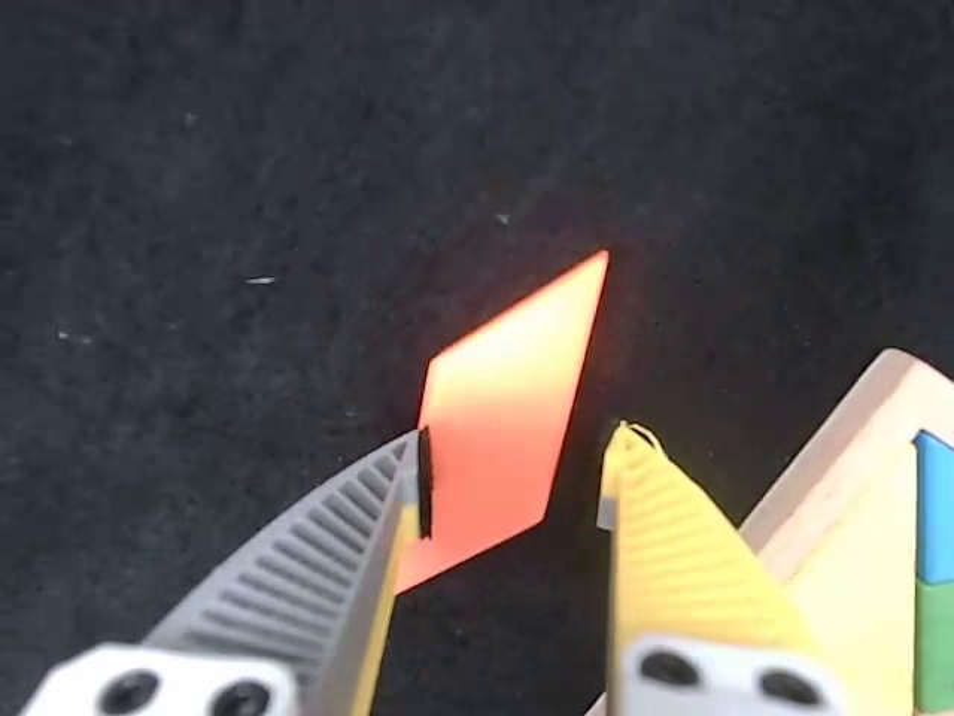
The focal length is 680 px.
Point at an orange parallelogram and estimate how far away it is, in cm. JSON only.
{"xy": [501, 388], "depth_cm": 11.8}
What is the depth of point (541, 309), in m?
0.117
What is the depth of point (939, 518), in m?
0.133
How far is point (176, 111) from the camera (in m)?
0.102
